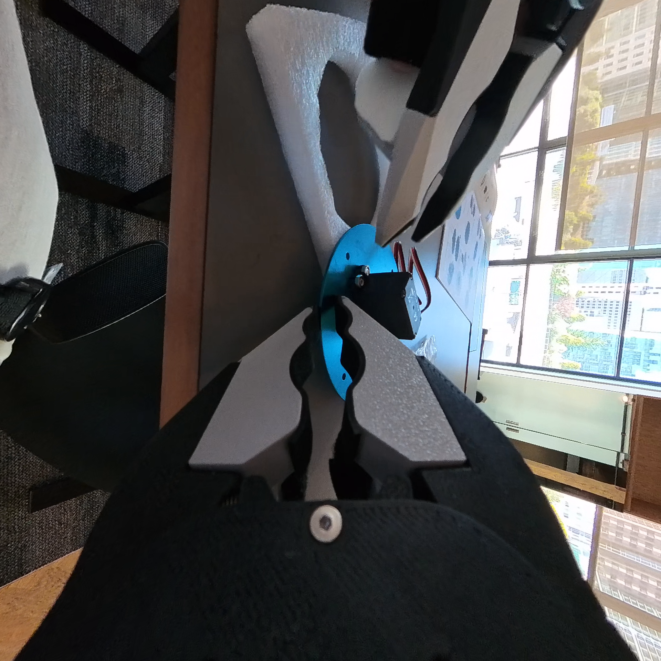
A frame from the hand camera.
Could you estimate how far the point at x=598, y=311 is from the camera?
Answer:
~108.8 in
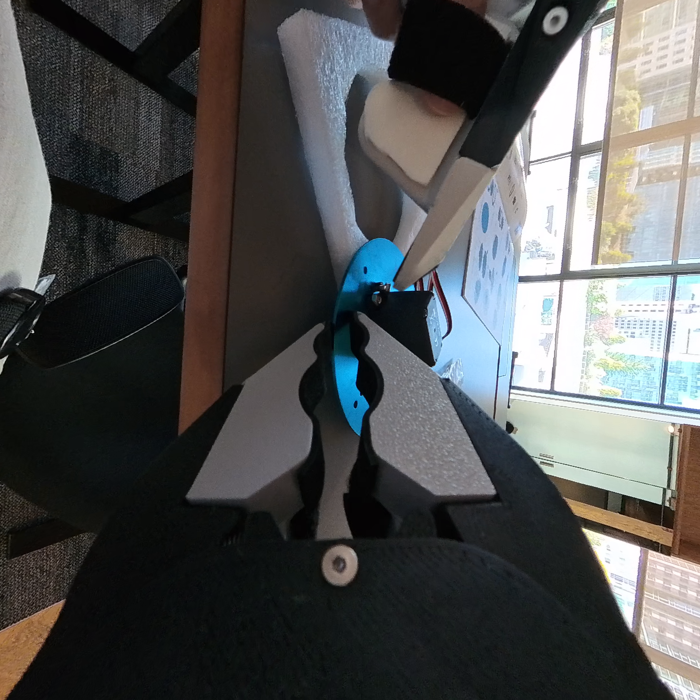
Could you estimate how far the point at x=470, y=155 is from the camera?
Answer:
~4.4 in
